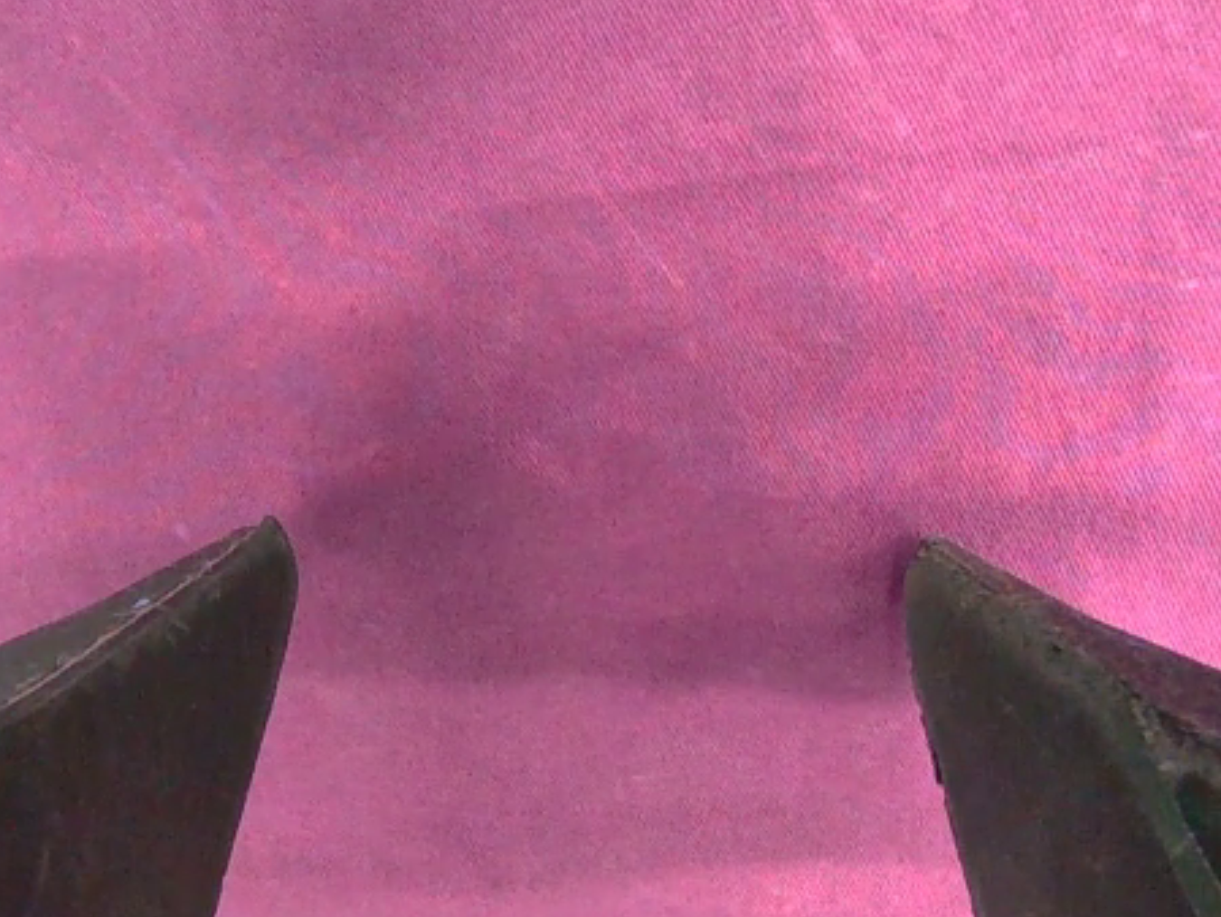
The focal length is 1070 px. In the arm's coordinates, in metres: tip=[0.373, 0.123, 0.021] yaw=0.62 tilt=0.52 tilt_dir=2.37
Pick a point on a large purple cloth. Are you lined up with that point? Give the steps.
Large purple cloth: pixel (628, 199)
Going straight down, the gripper lands at: (597, 537)
Error right in the picture ~ 0.004 m
Error up in the picture ~ 0.049 m
Picture right, in the arm's axes = (cos(yaw), sin(yaw)) = (cos(0.62), sin(0.62)) = (0.814, 0.581)
Picture up, in the arm's axes = (-sin(yaw), cos(yaw)) = (-0.581, 0.814)
Move = error right * picture right + error up * picture up = 0.004 * (0.814, 0.581) + 0.049 * (-0.581, 0.814) = (-0.025, 0.042) m
New position = tip + move = (0.373, 0.123) + (-0.025, 0.042) = (0.348, 0.165) m
Distance to move = sqrt((-0.025)**2 + 0.042**2) = 0.049 m
Lined up (within 0.02 m)? 0.049 >= 0.02, so no
